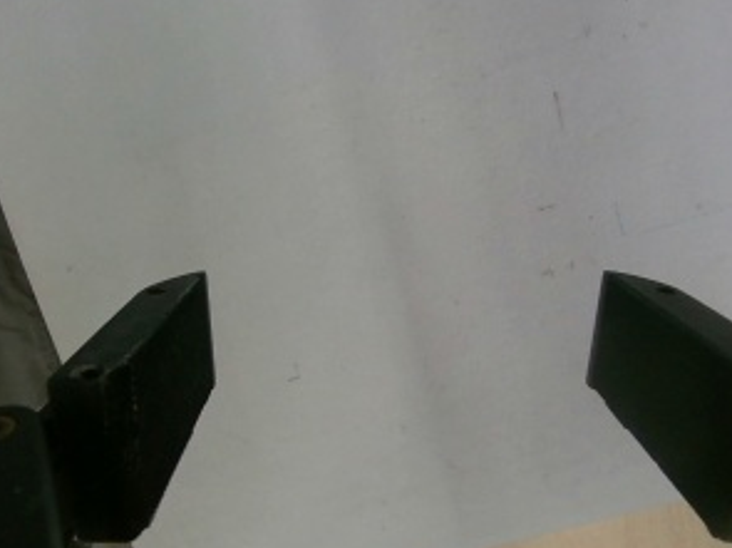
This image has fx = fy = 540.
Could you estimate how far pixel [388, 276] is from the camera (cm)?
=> Approximately 22.7 centimetres
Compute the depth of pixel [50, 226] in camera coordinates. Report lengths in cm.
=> Approximately 22.5 centimetres
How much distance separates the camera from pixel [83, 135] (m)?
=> Approximately 0.220 metres
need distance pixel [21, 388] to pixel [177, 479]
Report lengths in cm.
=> Approximately 17.5 centimetres
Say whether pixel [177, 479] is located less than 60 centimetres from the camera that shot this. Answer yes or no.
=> Yes
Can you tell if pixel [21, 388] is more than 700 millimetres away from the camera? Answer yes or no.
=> No
